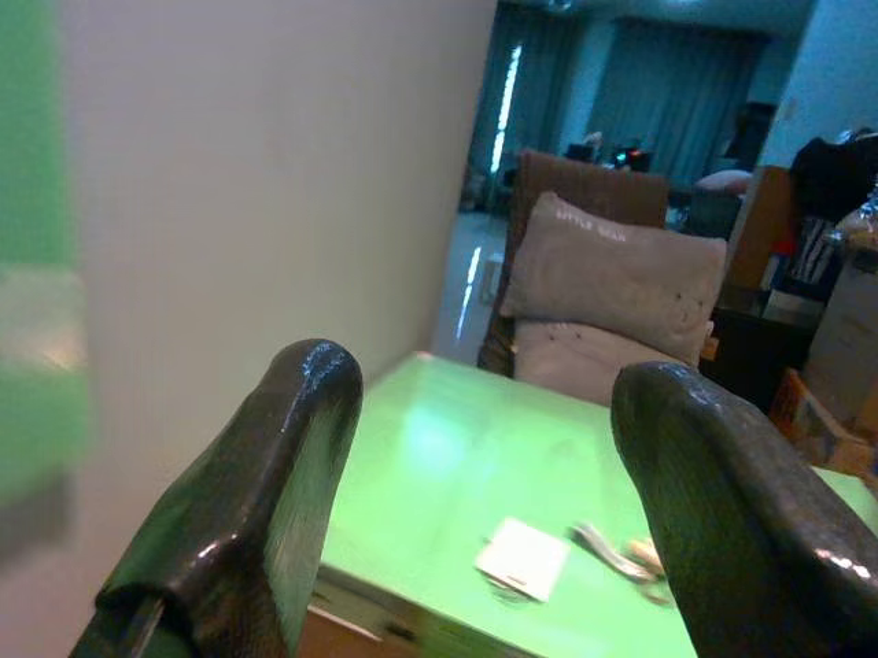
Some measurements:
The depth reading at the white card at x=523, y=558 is 17 in.
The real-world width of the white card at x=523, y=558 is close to 2 in.
